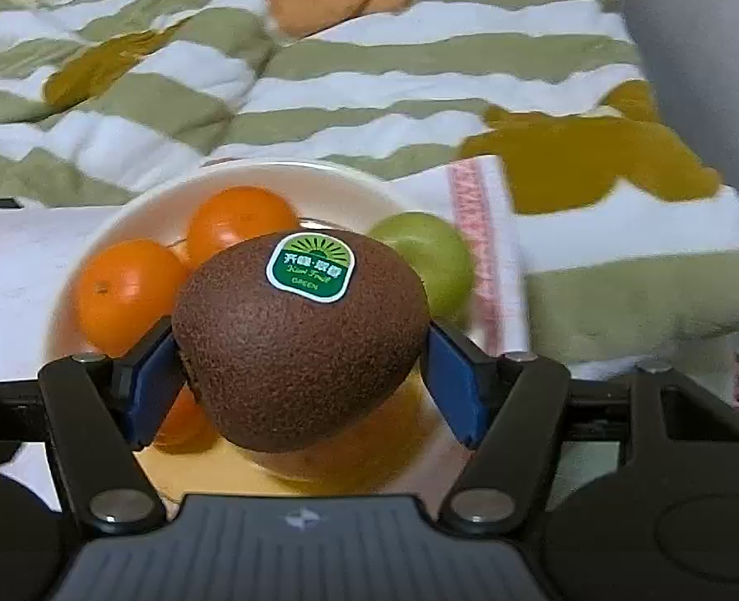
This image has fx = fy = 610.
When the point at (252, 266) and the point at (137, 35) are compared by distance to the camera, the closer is the point at (252, 266).
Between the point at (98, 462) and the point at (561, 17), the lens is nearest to the point at (98, 462).
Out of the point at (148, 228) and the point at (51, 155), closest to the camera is the point at (148, 228).
